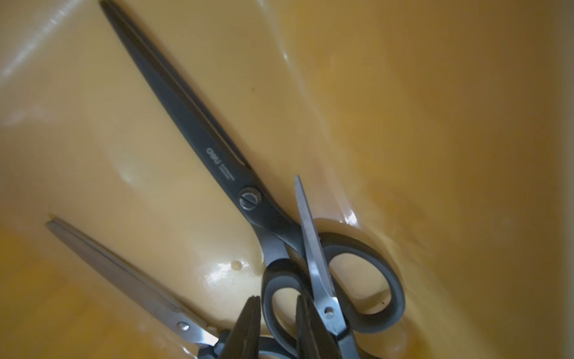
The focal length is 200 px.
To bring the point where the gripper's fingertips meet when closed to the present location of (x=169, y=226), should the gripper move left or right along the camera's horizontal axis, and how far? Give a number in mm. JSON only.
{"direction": "left", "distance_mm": 55}

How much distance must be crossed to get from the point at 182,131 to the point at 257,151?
3.0cm

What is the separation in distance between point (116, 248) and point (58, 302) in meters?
0.031

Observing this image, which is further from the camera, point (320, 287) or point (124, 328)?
point (124, 328)

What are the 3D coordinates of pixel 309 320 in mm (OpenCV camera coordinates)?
(11, 46, 75)

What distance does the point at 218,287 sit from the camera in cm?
11.1

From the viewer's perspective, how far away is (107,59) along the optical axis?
2.91 inches

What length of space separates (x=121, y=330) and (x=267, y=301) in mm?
85

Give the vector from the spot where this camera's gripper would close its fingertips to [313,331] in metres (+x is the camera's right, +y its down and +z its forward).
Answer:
(0.011, -0.004, -0.026)

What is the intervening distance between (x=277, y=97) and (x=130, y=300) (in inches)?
5.15

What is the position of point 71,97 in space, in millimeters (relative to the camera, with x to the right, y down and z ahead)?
(-82, -32, 79)

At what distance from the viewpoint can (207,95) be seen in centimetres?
7.8

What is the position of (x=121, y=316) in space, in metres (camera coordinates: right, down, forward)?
(-0.089, 0.068, 0.113)

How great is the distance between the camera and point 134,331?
4.54 inches

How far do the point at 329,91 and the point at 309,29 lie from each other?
2.0 cm

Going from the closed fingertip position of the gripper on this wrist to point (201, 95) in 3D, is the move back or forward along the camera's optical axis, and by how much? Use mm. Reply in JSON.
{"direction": "back", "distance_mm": 18}

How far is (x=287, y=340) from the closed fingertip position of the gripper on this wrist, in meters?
0.034

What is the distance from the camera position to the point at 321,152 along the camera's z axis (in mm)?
86

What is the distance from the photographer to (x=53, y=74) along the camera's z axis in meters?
0.076

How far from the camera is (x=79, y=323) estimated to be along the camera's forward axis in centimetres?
9.8

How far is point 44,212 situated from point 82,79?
0.064 m

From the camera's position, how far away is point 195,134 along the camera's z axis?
0.256 feet

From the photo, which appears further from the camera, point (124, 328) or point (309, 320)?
point (124, 328)

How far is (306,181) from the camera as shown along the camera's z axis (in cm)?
9.0

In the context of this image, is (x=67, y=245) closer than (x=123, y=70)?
No
